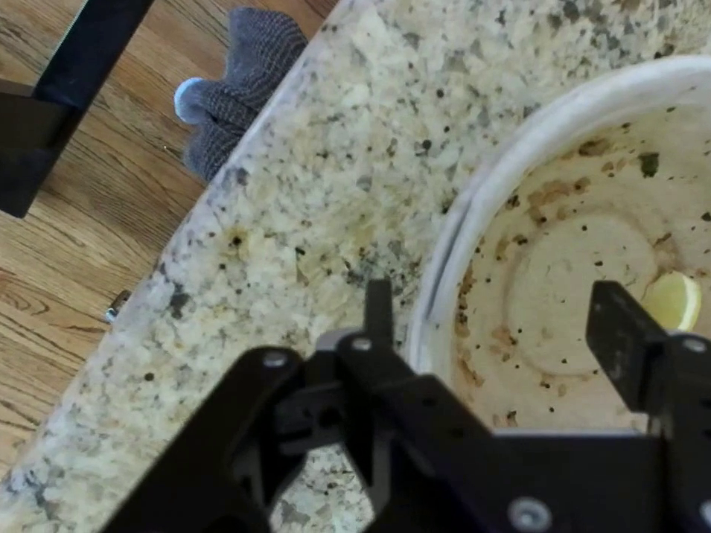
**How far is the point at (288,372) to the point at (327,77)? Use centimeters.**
15.1 centimeters.

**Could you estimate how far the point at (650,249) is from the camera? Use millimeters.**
253 millimeters.

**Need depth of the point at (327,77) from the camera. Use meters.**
0.225 meters.

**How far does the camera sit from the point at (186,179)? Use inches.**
44.6 inches.

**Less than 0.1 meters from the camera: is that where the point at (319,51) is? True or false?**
False.

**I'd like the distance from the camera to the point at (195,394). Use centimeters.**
24.1 centimeters.

